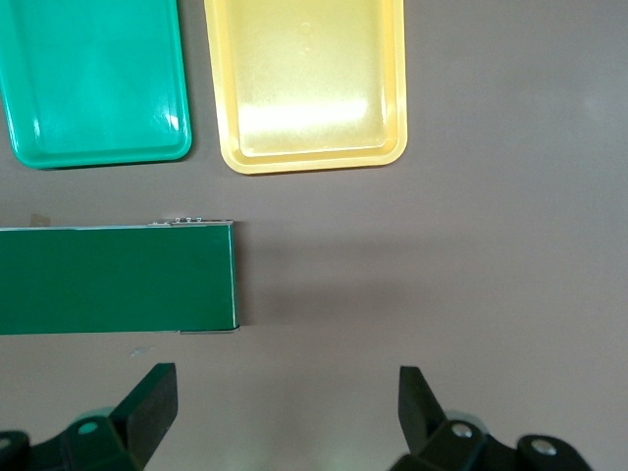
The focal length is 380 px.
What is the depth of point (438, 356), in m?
0.624
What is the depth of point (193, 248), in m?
0.519
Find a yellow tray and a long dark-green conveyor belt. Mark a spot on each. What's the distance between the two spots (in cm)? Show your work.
Yellow tray: pixel (305, 84), depth ≈ 54.7 cm
Long dark-green conveyor belt: pixel (112, 280), depth ≈ 52.2 cm
Offset across the image ≈ 38.6 cm
Depth offset = 54.7 - 52.2 = 2.5 cm
Distance = √(offset across the image² + depth offset²) = √(38.6² + 2.5²) = 38.7 cm
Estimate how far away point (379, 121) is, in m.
0.558
